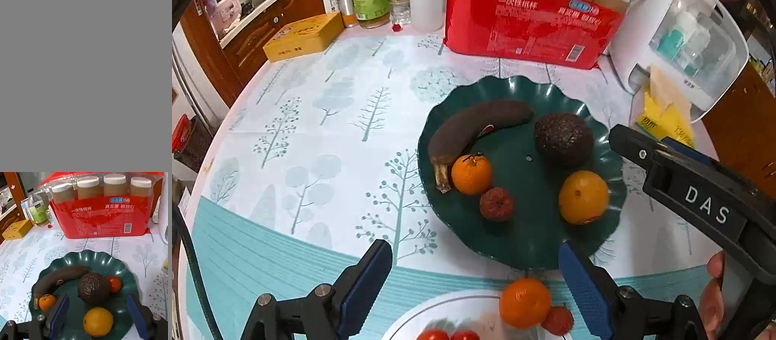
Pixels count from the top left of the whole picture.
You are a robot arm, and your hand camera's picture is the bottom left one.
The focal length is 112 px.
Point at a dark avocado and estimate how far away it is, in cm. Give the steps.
Position in the image: (93, 288)
Endpoints: (78, 283), (110, 294)
Size in the image = sqrt((110 - 78)^2 + (294 - 283)^2) = 34 px
True size ≈ 6.1 cm
Depth = focal length * true size / size in the image = 112 * 6.1 / 34 = 20.1 cm
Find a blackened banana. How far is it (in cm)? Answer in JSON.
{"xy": [59, 276], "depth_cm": 24.0}
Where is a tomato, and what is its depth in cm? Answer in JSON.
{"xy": [114, 283], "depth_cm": 21.8}
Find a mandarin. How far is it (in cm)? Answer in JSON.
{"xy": [47, 301], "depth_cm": 20.2}
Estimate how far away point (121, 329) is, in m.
0.171
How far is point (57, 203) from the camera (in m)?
0.241
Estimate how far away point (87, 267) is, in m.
0.270
